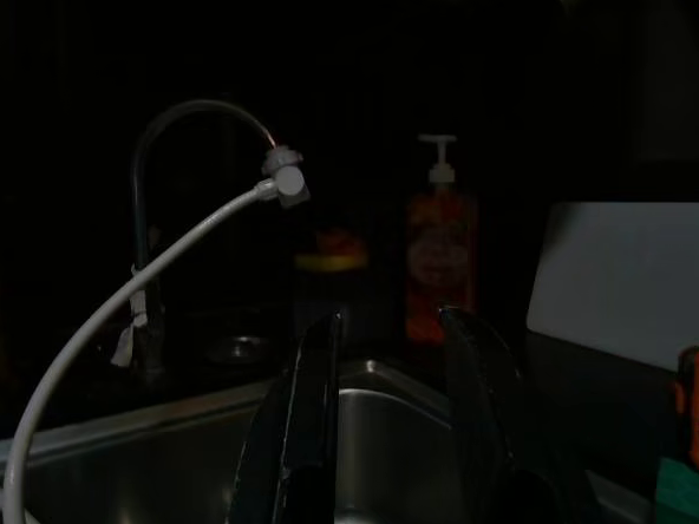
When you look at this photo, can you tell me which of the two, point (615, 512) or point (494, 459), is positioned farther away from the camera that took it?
point (615, 512)

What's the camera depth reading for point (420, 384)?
56.2cm

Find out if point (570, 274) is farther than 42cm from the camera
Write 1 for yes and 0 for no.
1

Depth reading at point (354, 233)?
66.4cm

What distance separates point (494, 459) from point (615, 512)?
36.5cm

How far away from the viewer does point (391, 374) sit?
60.4cm

